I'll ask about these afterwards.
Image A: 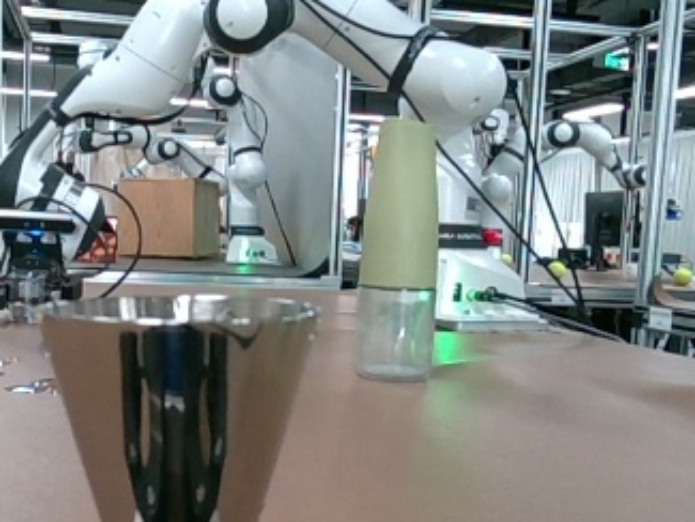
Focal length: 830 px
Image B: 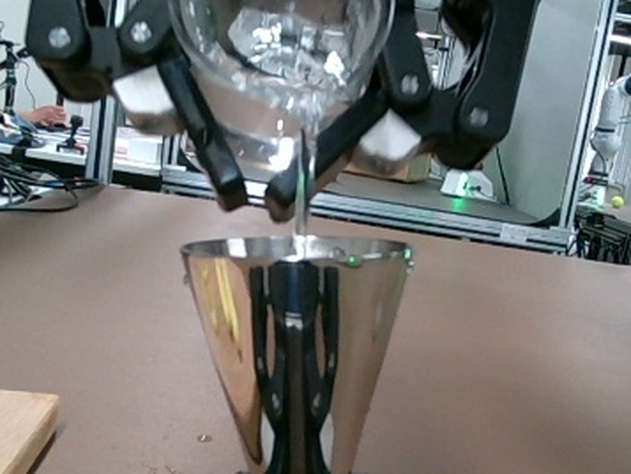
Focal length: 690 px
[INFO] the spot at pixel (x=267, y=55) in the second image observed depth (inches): 7.4
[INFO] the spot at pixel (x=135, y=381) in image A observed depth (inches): 4.8
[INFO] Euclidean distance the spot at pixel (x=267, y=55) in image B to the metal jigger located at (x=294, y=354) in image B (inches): 3.7
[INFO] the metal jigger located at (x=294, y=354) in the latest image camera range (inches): 5.0
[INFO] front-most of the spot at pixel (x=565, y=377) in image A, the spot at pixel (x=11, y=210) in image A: spot at pixel (x=565, y=377) in image A
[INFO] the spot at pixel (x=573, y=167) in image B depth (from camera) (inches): 77.9
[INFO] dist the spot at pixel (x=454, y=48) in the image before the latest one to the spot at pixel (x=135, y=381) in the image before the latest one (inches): 39.7
